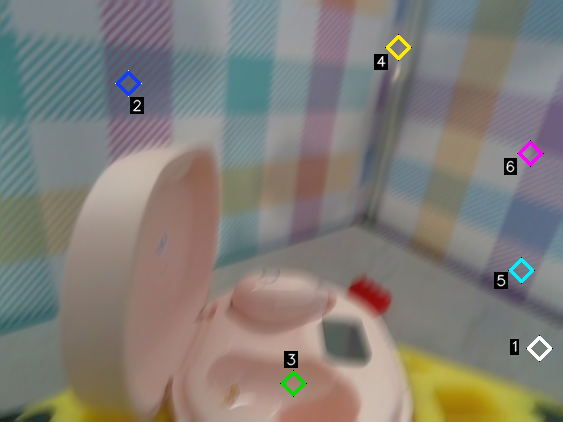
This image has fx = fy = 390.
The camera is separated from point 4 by 819 millimeters.
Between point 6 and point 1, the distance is 342 millimeters.
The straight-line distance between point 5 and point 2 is 755 millimeters.
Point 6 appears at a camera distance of 694 millimeters.
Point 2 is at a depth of 499 millimeters.
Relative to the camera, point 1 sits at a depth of 568 millimeters.
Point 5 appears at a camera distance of 738 millimeters.
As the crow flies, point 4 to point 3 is 876 millimeters.
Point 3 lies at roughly 66 millimeters from the camera.
